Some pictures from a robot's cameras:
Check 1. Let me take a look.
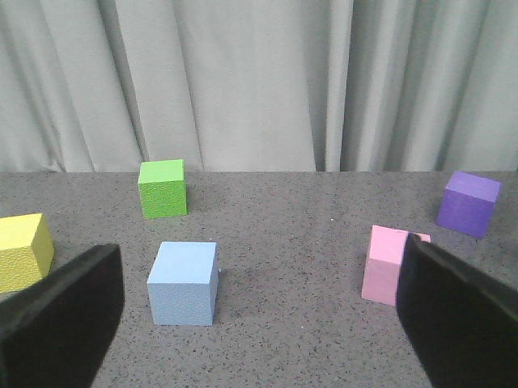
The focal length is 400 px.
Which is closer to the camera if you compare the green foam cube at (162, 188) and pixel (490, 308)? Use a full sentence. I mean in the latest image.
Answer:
Of the two, the green foam cube at (162, 188) and pixel (490, 308), the one nearest the camera is pixel (490, 308).
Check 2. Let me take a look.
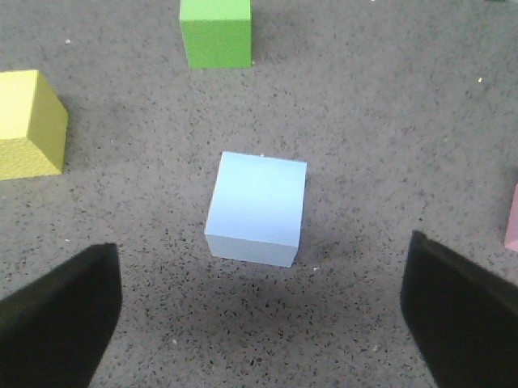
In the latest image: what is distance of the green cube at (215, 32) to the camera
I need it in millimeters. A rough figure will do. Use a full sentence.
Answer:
The estimated depth of the green cube at (215, 32) from the camera is 348 millimetres.
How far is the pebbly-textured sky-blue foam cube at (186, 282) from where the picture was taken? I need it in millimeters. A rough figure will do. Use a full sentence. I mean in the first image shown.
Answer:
The pebbly-textured sky-blue foam cube at (186, 282) lies at roughly 381 millimetres from the camera.
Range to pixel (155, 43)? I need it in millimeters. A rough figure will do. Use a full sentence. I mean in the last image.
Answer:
Pixel (155, 43) lies at roughly 402 millimetres from the camera.
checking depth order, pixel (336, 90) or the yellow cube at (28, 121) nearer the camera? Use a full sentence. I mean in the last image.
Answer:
Of the yellow cube at (28, 121) and pixel (336, 90), the one nearer the lens is the yellow cube at (28, 121).
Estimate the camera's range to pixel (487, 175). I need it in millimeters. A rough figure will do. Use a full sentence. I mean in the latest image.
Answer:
The z-distance from the camera to pixel (487, 175) is 338 millimetres.
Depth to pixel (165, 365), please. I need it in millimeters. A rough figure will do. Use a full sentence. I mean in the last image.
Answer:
Pixel (165, 365) sits 273 millimetres from the camera.
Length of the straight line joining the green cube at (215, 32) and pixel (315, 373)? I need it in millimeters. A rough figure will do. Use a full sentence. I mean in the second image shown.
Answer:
A straight line from the green cube at (215, 32) to pixel (315, 373) would be 281 millimetres long.
